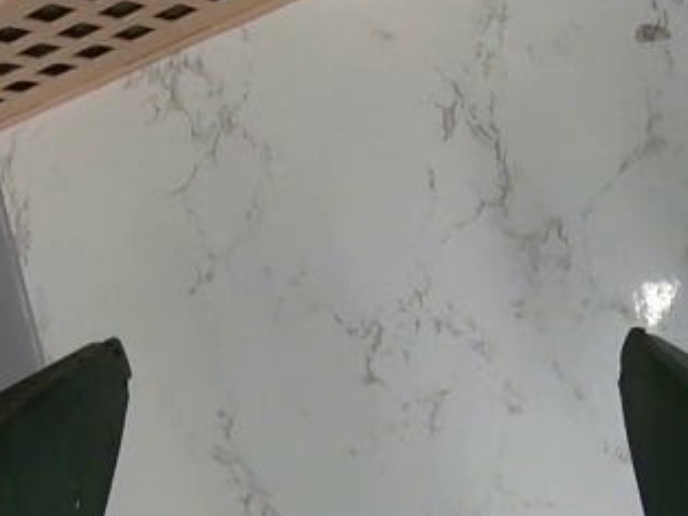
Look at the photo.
the surface at (91, 141) → the surface at (161, 23) length:
7.7 centimetres
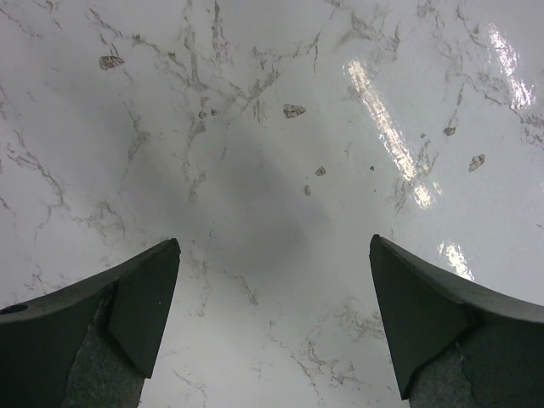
the surface at (427, 183) → the surface at (517, 248) length:
7.6 centimetres
